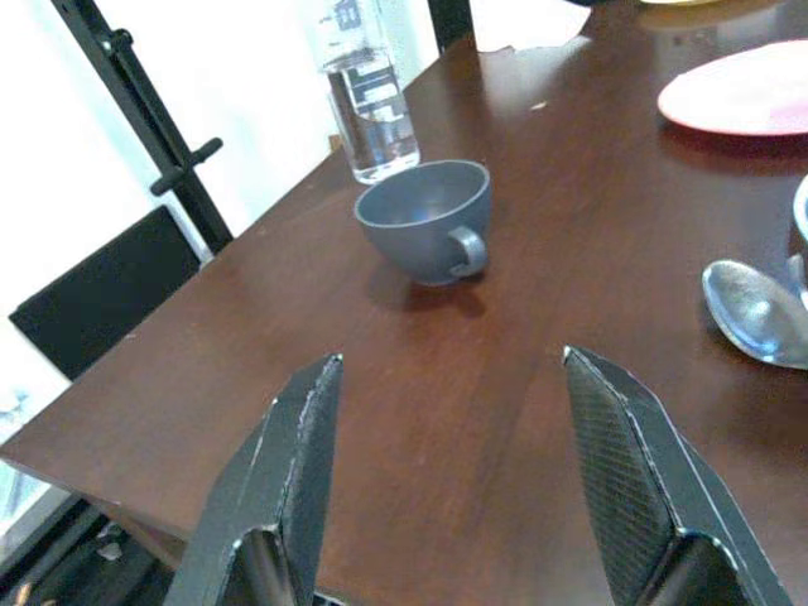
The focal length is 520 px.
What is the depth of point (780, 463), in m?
0.209
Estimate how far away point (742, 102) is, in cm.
45.9
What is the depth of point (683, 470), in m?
0.073
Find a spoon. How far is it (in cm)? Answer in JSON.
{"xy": [756, 314], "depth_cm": 25.4}
